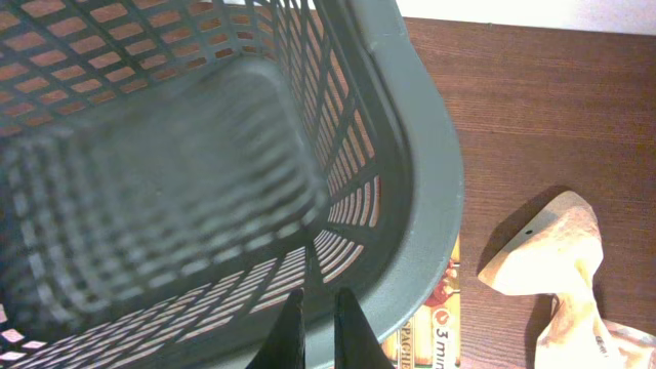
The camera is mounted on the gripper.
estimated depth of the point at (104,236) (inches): 14.5
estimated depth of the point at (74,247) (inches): 14.4
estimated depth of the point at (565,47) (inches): 16.9
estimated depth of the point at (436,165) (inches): 4.8
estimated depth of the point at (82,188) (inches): 14.8
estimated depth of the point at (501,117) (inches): 16.4
